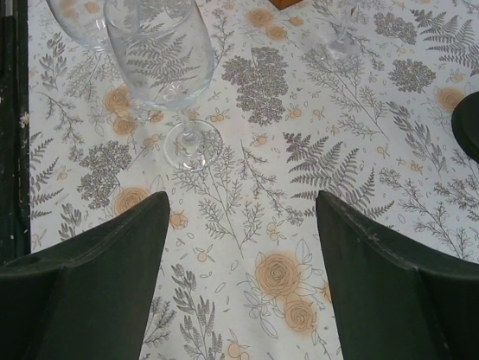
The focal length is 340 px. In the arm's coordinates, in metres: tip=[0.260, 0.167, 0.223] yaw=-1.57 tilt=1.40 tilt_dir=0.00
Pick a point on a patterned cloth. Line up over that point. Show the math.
Patterned cloth: at (359, 131)
Going straight down, the gripper lands at: (242, 283)
Gap right in the image ≈ 0.140 m
Gap up in the image ≈ 0.175 m
Image right, in the arm's axes = (cos(yaw), sin(yaw)) = (cos(-1.57), sin(-1.57)) = (0.001, -1.000)
Image up, in the arm's axes = (-sin(yaw), cos(yaw)) = (1.000, 0.001)
Move = gap right · image right + gap up · image up = 0.140 · (0.001, -1.000) + 0.175 · (1.000, 0.001) = (0.175, -0.140) m
Target = tip + move = (0.260, 0.167) + (0.175, -0.140) = (0.435, 0.027) m
Length of the move = √(0.175² + (-0.140)²) = 0.224 m
Already lined up (within 0.02 m)? 0.224 ≥ 0.02, so no
